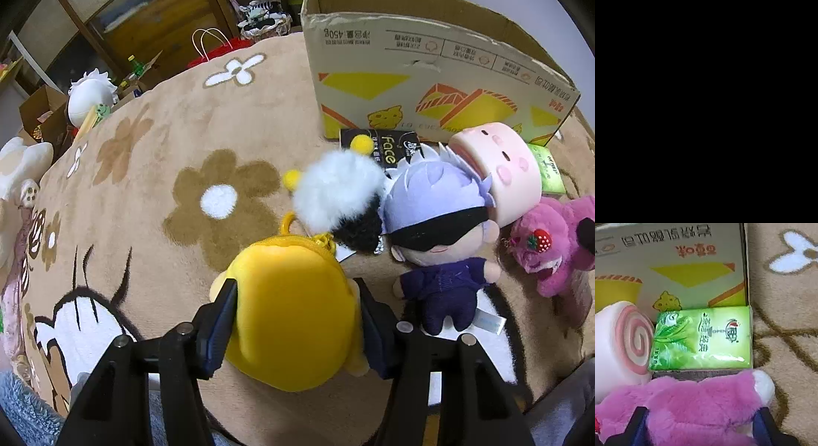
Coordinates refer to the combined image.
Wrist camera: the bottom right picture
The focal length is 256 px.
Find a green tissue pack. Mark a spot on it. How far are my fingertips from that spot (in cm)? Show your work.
Where the fingertips would meet: pixel (704, 418), depth ≈ 12.9 cm
Green tissue pack: pixel (703, 338), depth ≈ 18.0 cm
Forward = object depth − fingertip depth = 18.0 − 12.9 = 5.1 cm
Right of the fingertips ≈ 0.0 cm
Down from the fingertips ≈ -4.3 cm
Straight-line distance = √(forward² + right² + down²) = √(5.1² + 0.0² + (-4.3)²) = 6.7 cm
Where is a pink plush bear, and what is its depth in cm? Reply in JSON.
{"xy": [687, 429], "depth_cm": 10.5}
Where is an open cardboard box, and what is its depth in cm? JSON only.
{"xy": [637, 252], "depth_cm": 15.3}
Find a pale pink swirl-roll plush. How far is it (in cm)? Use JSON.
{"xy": [613, 355], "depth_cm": 16.0}
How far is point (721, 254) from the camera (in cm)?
15.1
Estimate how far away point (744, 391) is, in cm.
11.4
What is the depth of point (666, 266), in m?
0.164
